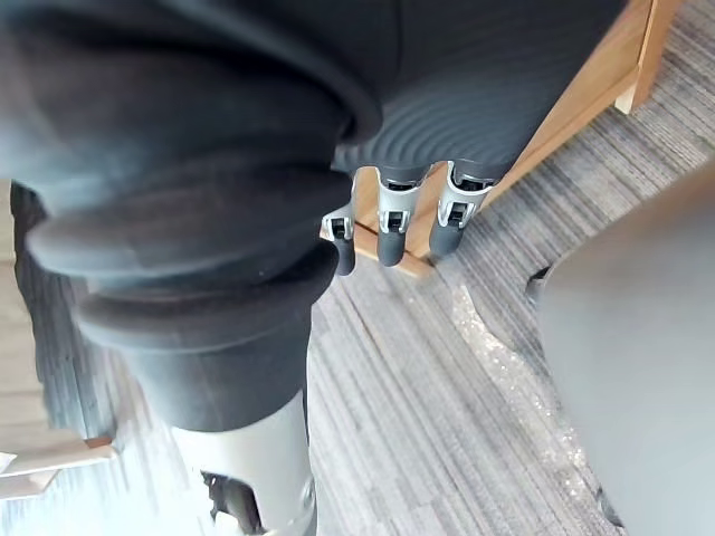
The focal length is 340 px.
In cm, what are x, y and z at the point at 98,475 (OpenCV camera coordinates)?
(-88.1, 68.3, 118.7)

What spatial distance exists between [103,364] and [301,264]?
59.01 inches

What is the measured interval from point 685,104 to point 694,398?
62.6 centimetres

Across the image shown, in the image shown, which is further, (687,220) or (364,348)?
(364,348)

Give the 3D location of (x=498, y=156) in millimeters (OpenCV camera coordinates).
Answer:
(44, -37, 100)

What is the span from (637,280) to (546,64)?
4.8cm

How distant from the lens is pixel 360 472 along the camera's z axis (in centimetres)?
66.5

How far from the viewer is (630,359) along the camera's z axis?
0.070m

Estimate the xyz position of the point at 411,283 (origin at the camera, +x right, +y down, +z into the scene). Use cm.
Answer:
(12.1, 0.3, 64.8)

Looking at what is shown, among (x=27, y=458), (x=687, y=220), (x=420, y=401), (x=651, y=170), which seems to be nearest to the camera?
(x=687, y=220)

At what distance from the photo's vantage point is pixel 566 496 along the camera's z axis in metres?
0.487

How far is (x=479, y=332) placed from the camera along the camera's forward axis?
22.62 inches

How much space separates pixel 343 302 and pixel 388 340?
5.10 inches

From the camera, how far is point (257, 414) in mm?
68

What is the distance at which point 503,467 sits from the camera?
534 mm

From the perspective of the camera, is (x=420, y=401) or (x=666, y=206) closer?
(x=666, y=206)

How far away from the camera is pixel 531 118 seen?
84mm

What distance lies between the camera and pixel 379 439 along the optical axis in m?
0.651

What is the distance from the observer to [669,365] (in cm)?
6.5

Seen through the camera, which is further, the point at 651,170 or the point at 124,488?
the point at 124,488

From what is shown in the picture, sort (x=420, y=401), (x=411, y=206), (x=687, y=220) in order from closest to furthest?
(x=687, y=220) < (x=411, y=206) < (x=420, y=401)

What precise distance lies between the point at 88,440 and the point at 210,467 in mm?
1367

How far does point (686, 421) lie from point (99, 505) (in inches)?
64.14
